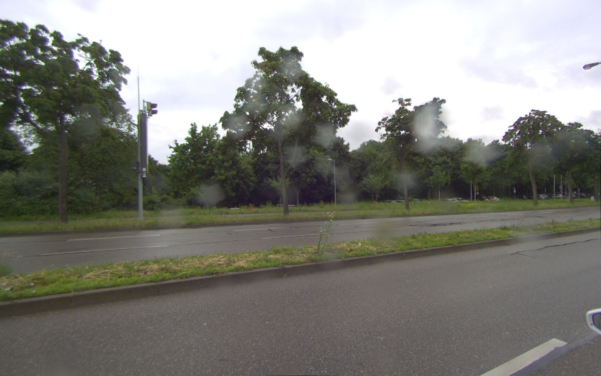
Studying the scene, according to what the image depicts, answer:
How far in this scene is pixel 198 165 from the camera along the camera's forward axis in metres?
34.7

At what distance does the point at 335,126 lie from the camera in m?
21.4

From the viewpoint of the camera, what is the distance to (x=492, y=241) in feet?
29.3

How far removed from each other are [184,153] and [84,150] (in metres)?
14.2

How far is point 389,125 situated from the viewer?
25.8 meters

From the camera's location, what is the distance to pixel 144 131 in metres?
16.0

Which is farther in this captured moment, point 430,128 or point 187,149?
point 187,149

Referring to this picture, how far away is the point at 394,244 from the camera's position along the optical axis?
719cm

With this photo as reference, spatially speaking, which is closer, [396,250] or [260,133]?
[396,250]

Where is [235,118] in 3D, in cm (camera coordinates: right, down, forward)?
(-407, -417, 1876)

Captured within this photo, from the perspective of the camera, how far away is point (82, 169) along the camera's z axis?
22946mm

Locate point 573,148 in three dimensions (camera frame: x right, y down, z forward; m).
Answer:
(38.92, -5.72, 44.29)

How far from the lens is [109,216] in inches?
651

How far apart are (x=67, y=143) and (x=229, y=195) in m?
24.8

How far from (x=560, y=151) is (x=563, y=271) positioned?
44104mm

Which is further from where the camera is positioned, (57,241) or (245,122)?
(245,122)

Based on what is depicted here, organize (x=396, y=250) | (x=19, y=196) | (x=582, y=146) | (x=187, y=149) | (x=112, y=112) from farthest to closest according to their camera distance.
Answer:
(x=582, y=146) > (x=187, y=149) > (x=19, y=196) > (x=112, y=112) > (x=396, y=250)

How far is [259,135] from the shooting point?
23449 mm

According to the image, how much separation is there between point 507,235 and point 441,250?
3.33 metres

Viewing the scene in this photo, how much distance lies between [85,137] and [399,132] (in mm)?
21977

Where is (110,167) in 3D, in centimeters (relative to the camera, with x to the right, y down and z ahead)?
(-1617, -186, 2586)

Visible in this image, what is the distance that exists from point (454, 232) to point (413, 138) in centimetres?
1912

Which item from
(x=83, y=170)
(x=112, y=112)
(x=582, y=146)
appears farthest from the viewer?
(x=582, y=146)
